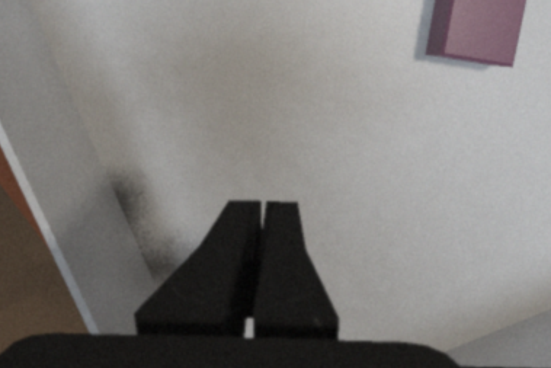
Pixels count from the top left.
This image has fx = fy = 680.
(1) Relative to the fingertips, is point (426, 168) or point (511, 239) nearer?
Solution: Point (426, 168)
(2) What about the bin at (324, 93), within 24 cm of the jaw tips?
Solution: Yes
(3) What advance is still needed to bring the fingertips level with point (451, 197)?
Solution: 12.3 cm
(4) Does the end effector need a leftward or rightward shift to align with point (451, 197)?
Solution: Right
